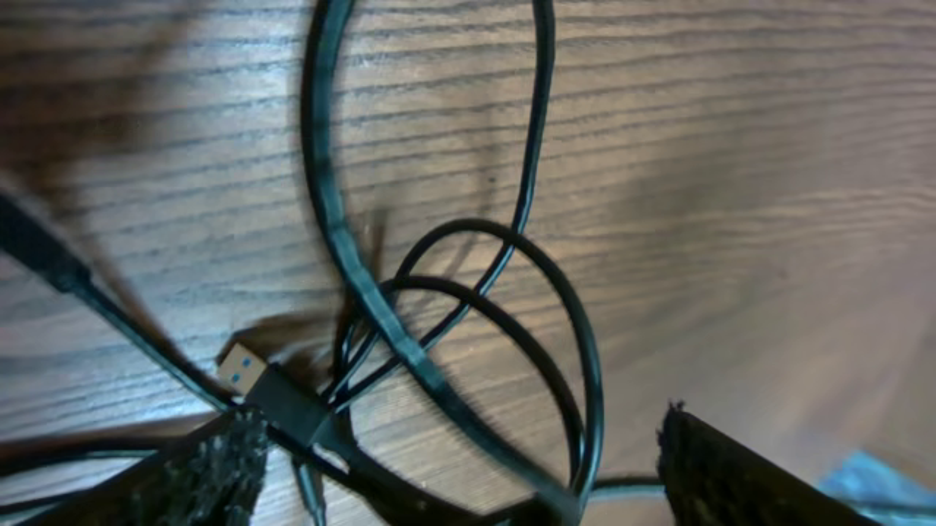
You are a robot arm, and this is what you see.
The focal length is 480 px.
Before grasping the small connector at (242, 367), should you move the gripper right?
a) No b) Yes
a) No
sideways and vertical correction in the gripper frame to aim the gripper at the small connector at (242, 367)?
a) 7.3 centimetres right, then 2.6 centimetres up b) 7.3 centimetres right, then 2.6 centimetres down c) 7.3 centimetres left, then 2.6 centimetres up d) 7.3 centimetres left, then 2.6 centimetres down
d) 7.3 centimetres left, then 2.6 centimetres down
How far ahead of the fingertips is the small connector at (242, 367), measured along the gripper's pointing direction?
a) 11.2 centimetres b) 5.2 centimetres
b) 5.2 centimetres
